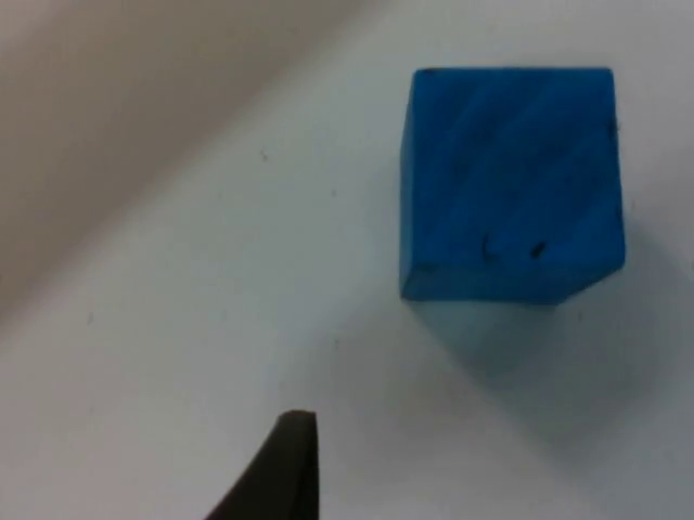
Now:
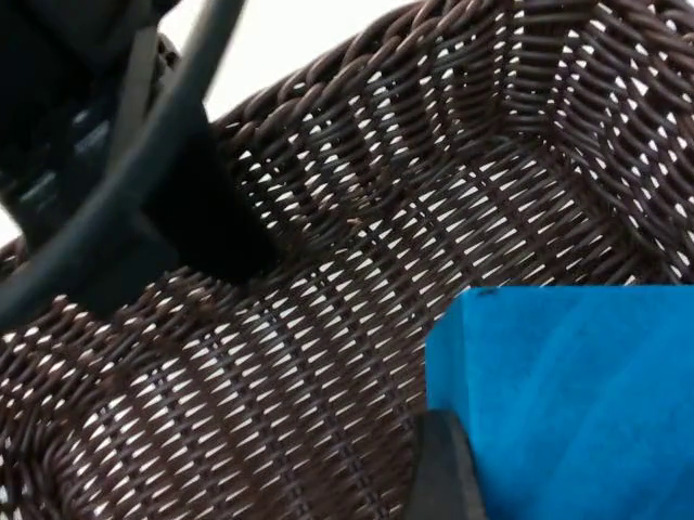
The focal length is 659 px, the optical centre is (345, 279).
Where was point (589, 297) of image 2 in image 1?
moved
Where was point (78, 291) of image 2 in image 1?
out of view
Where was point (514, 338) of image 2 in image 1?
moved
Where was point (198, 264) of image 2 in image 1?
out of view
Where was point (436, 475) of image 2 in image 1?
on the gripper
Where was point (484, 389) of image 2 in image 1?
moved
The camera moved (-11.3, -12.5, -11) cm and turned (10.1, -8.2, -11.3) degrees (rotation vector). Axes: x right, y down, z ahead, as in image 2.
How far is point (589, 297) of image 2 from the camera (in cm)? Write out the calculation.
In image 1: it moved, so can't triangulate
Depth ≈ 10.5 cm
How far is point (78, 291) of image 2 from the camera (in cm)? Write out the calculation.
In image 1: out of view, so can't triangulate
Depth ≈ 15.5 cm
